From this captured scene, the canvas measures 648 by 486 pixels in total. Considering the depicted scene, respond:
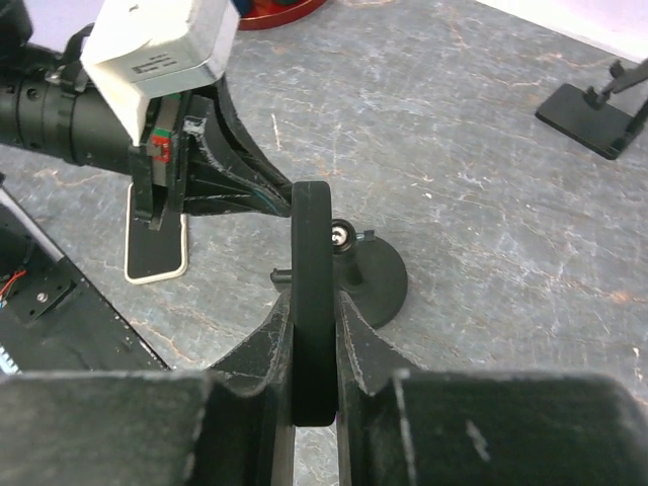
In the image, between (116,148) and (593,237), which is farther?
(593,237)

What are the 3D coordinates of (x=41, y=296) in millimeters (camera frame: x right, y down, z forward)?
(-341, 64, 475)

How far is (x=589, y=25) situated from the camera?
1.884ft

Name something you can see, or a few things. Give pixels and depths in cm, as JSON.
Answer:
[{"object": "phone", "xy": [312, 233], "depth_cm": 11.7}]

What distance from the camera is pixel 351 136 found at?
1.780 ft

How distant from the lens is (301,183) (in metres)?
0.121

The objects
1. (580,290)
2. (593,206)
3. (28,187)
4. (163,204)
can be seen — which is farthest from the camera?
(28,187)

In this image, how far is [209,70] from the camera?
152 mm

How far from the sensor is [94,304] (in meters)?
0.476

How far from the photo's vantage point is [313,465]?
1.248 feet

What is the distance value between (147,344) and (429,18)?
0.627 m

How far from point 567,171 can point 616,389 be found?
0.541m

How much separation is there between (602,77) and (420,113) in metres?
0.256

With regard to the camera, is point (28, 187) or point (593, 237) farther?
point (28, 187)

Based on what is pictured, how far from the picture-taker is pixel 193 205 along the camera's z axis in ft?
0.877

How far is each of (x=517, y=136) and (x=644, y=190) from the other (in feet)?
0.513

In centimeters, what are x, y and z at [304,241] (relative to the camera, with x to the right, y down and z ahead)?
(-0.5, -0.1, 11.6)

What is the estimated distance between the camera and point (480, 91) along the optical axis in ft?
1.811
